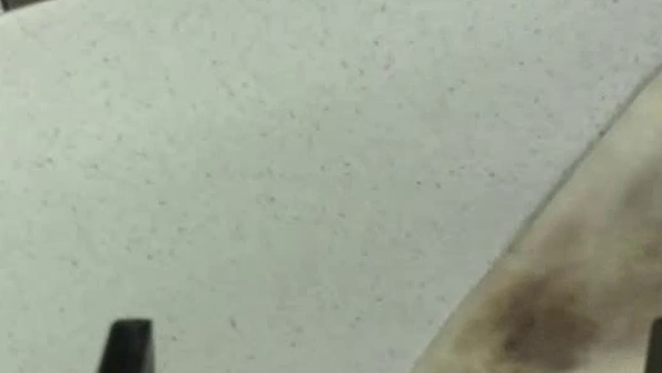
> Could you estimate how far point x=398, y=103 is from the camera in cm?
44.7
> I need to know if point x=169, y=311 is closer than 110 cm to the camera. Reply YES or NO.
YES
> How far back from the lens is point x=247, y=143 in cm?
44.3
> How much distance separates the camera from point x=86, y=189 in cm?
43.9
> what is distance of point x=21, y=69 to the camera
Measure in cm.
41.8
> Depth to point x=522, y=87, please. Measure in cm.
45.3
